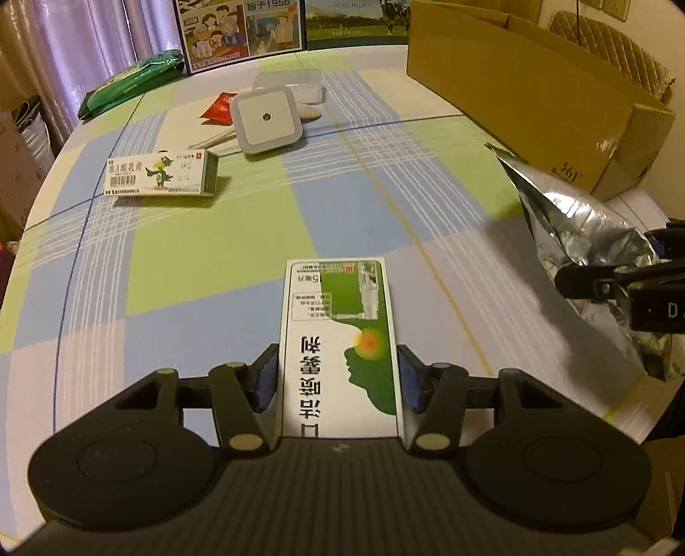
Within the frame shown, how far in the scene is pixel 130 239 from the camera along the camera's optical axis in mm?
232

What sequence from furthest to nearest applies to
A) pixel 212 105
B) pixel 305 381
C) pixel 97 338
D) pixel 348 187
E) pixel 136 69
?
pixel 136 69
pixel 212 105
pixel 348 187
pixel 97 338
pixel 305 381

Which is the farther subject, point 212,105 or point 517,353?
point 212,105

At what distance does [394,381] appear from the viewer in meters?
0.13

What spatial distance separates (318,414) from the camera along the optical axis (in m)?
0.12

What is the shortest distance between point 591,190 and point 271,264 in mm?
288

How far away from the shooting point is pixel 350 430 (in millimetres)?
114

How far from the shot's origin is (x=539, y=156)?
267 mm

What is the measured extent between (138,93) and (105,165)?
0.774 ft

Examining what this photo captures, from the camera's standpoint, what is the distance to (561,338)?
176 millimetres

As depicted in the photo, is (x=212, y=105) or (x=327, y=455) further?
(x=212, y=105)

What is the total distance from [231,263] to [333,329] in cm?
10.9

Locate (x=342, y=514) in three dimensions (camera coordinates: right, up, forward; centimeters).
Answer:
(0.0, -4.0, 4.2)

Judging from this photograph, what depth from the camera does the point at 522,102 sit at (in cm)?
25.5

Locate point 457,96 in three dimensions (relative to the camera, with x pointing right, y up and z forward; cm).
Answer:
(14.9, 22.7, 34.5)

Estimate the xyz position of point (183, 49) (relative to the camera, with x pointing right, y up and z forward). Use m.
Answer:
(-0.275, 0.393, 0.409)

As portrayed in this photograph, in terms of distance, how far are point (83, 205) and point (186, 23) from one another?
14.45 inches

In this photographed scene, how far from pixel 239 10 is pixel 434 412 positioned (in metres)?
0.61

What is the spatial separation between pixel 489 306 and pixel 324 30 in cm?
56.1

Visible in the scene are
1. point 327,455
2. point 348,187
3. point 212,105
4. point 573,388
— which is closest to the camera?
point 327,455

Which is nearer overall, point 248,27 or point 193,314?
point 193,314

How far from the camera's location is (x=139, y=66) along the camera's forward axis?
399mm

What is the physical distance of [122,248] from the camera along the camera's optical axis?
0.23 metres
